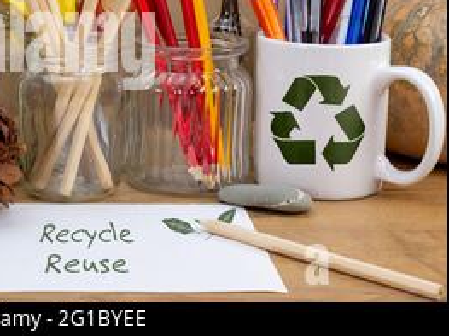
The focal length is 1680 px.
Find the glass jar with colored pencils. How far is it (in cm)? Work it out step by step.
Pixel: (190, 120)
Opposite edges: (161, 191), (222, 36)
Size in the image = sqrt((222 - 161)^2 + (191 - 36)^2) = 167 px
Real size ≈ 10.0 cm
Distance = focal length * real size / size in the image = 1680 * 10.0 / 167 = 100.6 cm
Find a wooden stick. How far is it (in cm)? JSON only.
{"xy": [98, 81], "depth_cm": 98.3}
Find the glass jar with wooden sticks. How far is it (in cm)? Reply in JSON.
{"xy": [69, 86], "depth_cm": 97.8}
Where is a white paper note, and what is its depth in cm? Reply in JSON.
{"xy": [82, 251], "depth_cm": 90.5}
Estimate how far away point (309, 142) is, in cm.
98.0
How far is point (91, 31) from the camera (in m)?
0.985
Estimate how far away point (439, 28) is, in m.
1.035
